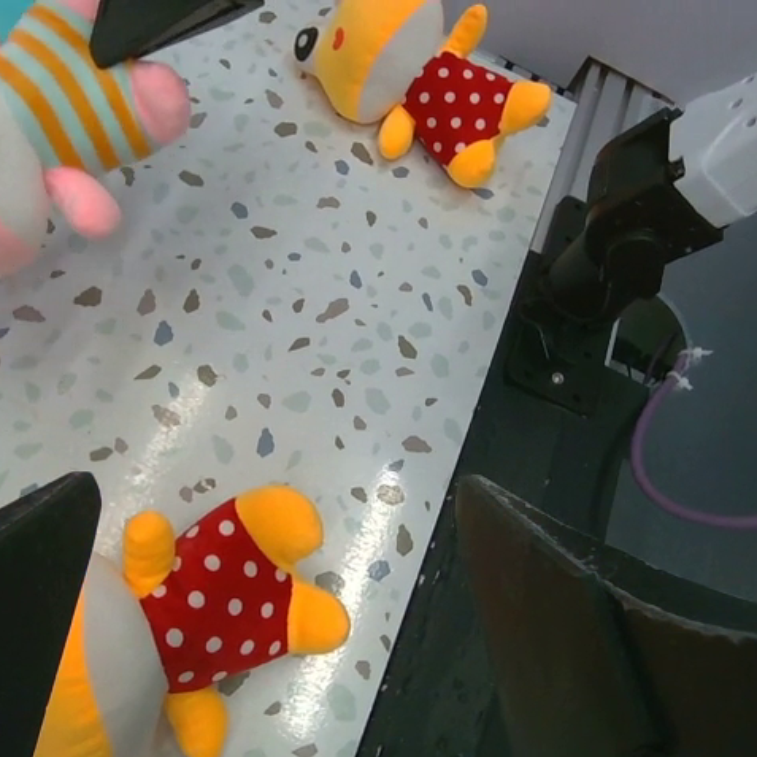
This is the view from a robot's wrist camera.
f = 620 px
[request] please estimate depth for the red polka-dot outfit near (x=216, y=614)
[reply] Around 29.6 centimeters.
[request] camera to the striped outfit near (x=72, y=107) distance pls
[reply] Around 30.0 centimeters.
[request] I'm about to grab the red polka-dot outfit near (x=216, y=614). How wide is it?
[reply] Around 6.9 centimeters.
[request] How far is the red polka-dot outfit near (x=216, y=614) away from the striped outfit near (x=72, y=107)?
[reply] Around 25.7 centimeters.
